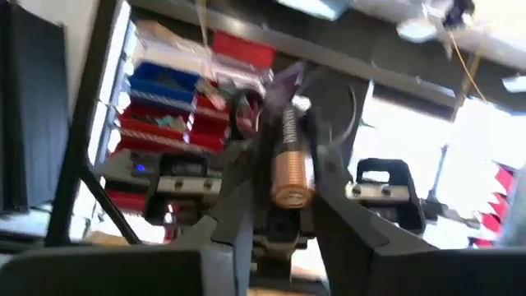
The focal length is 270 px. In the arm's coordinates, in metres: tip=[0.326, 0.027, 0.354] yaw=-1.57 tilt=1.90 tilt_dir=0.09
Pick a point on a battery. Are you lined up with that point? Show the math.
Battery: pixel (292, 173)
Spot straight below the gripper: (289, 193)
Offset right in the image ~ -0.002 m
Offset up in the image ~ -0.012 m (measured parallel to the ground, though from here the point appears above the landing spot)
Image right, in the arm's axes = (cos(yaw), sin(yaw)) = (cos(-1.57), sin(-1.57)) = (0.001, -1.000)
Image up, in the arm's axes = (-sin(yaw), cos(yaw)) = (1.000, 0.001)
Move = offset right * image right + offset up * image up = -0.002 * (0.001, -1.000) + (-0.012) * (1.000, 0.001) = (-0.012, 0.002) m
New position = tip + move = (0.326, 0.027) + (-0.012, 0.002) = (0.314, 0.029) m
Distance to move = sqrt((-0.012)**2 + 0.002**2) = 0.012 m
Lined up (within 0.02 m)? 0.012 < 0.02, so yes
